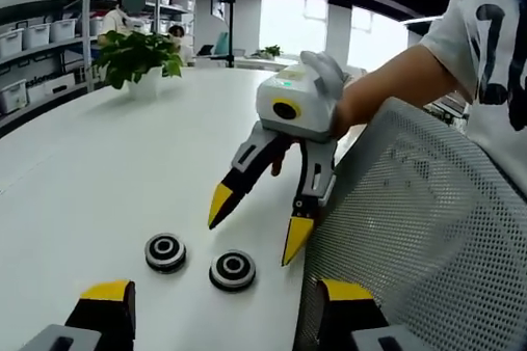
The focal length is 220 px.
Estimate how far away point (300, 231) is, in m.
0.195
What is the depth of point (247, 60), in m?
2.759
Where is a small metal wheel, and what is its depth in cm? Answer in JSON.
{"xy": [234, 268], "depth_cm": 19.3}
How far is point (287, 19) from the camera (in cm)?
394.0
